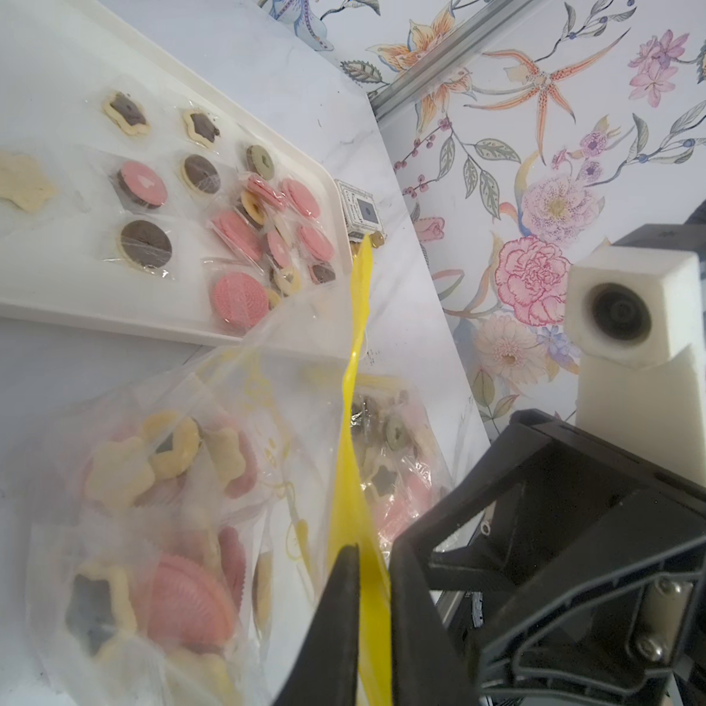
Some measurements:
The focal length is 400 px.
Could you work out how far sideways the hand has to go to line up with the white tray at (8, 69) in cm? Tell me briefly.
Close to 21.4 cm left.
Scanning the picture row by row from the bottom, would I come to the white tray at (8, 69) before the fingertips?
No.
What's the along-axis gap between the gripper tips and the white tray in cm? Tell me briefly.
21.0 cm or so.
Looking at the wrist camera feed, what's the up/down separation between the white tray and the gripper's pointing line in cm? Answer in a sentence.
I'd say 11.8 cm up.
